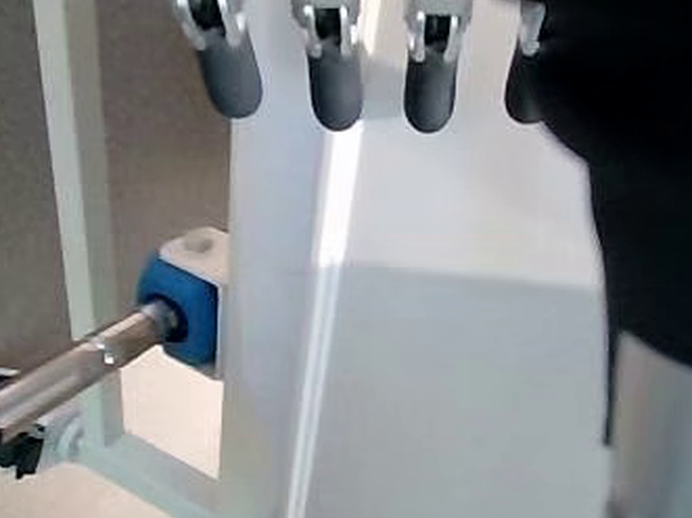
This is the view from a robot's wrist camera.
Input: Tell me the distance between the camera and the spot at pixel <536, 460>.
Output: ~188 millimeters
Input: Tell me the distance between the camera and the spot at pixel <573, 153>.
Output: ~62 millimeters
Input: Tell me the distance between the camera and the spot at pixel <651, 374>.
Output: ~64 millimeters
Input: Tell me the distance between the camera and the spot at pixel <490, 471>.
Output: ~197 millimeters
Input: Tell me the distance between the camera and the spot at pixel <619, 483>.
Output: ~75 millimeters
